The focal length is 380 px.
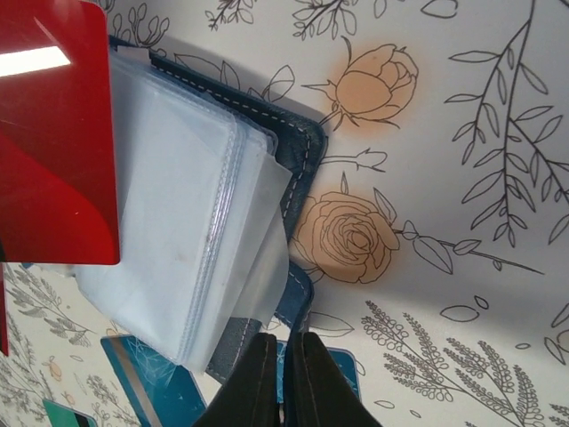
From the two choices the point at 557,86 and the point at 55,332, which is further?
the point at 55,332

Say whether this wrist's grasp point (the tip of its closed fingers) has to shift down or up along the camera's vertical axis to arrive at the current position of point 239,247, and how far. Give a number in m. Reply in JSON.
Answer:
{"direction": "up", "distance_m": 0.025}

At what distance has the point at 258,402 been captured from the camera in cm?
6.2

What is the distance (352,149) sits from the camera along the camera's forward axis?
9.6 cm

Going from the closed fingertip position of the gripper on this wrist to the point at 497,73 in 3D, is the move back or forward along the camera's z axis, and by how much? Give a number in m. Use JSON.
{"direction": "back", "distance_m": 0.018}

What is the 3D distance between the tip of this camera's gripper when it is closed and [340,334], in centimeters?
2.5

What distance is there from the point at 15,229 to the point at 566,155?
0.149 metres

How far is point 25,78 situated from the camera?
3.72 inches

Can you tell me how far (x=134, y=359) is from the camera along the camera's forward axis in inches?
6.82

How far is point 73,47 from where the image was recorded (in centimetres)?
9.2

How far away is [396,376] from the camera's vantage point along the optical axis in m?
0.111

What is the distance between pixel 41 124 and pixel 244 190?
2.26 inches

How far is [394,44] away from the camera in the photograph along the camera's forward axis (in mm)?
84

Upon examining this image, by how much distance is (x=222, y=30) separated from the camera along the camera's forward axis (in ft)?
0.336

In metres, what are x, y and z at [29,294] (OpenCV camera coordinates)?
(-0.137, 0.043, 0.203)

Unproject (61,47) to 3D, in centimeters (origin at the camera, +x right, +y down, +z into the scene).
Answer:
(-5.4, -4.0, 9.2)

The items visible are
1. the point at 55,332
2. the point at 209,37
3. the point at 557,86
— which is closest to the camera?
the point at 557,86

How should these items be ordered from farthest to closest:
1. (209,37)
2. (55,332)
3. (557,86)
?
(55,332)
(209,37)
(557,86)

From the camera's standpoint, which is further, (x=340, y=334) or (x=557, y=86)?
(x=340, y=334)

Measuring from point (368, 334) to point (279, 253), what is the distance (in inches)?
1.37

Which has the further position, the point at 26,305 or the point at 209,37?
the point at 26,305

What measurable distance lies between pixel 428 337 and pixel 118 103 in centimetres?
10.8

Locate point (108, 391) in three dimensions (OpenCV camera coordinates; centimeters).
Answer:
(-9.2, 9.3, 19.6)

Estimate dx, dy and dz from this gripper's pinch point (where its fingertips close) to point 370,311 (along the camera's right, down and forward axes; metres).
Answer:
(0.023, -0.007, 0.013)

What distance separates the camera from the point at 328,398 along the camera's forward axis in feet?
0.199

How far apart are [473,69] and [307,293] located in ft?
0.236

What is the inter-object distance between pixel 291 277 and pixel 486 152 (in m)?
0.063
